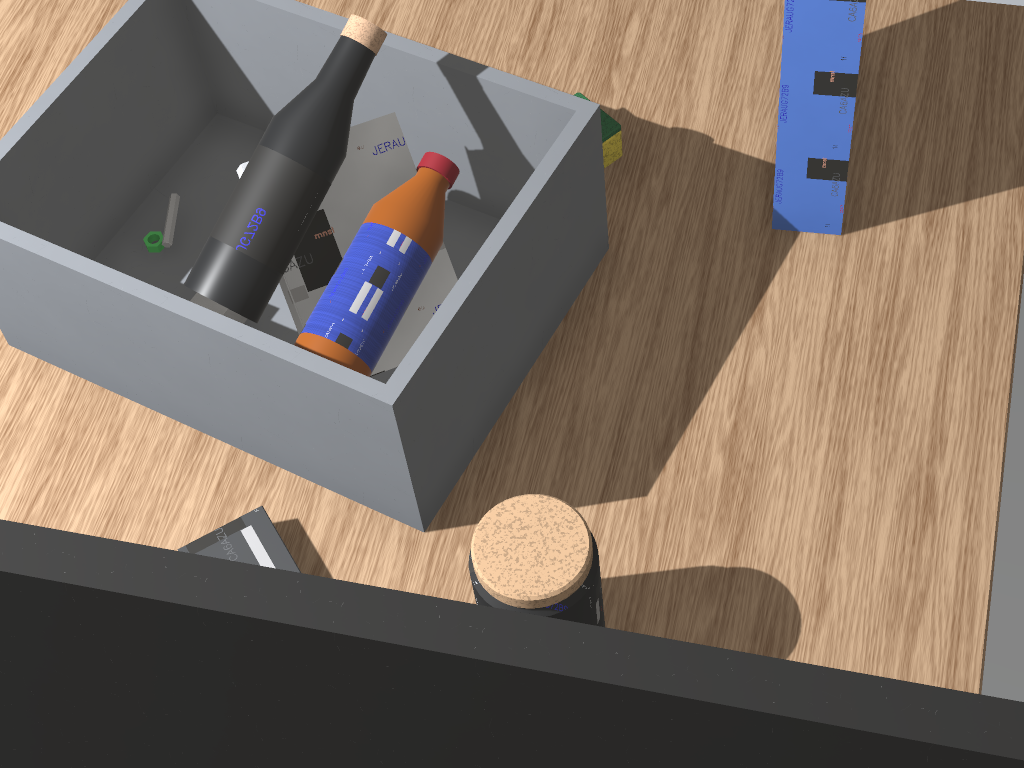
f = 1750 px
Question: What depth does the camera see the bottle at (381, 270) at?
Answer: 1.25m

Question: Tell me the distance from the viewpoint to the point at (576, 457).
Answer: 1.33m

Question: How much more remote from the camera is the point at (486, 112) than the point at (736, 685)?
Answer: 0.78m

Question: Which is the more distant of the point at (614, 707) and the point at (26, 321)?
Answer: the point at (26, 321)

Question: Camera distance of the nut at (153, 238)?
Answer: 1.48m

Question: Between the bottle at (381, 270) and the nut at (153, 238), what's the distance?
Answer: 0.31m

